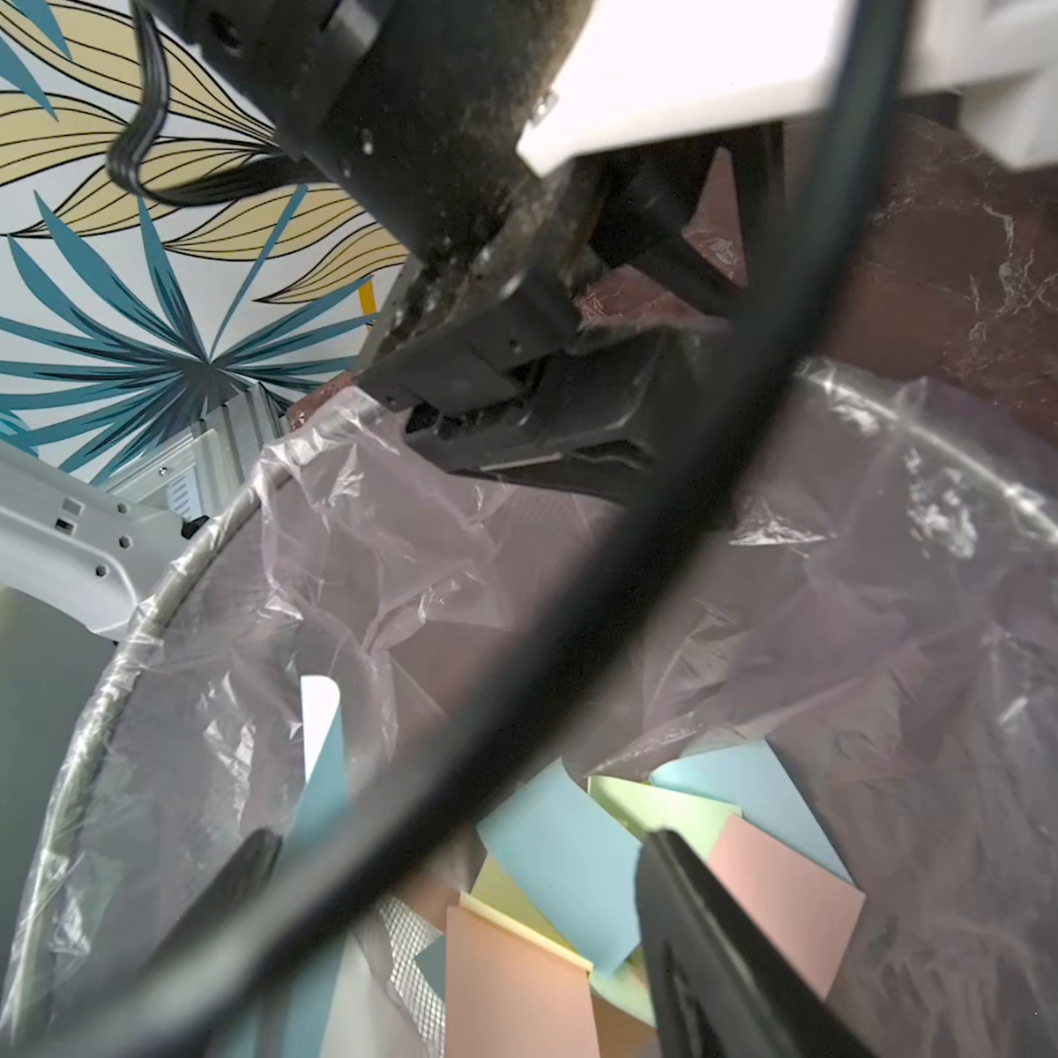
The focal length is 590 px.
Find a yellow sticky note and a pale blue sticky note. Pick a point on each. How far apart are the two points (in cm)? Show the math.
Yellow sticky note: pixel (651, 809), depth ~ 26.6 cm
Pale blue sticky note: pixel (557, 843), depth ~ 25.5 cm
Offset across the image ~ 4.5 cm
Depth offset = 26.6 - 25.5 = 1.1 cm
Distance = sqrt(offset across the image**2 + depth offset**2) = sqrt(4.5**2 + 1.1**2) = 4.6 cm
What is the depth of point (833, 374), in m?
0.13
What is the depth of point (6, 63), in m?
0.41
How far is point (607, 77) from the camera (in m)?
0.09
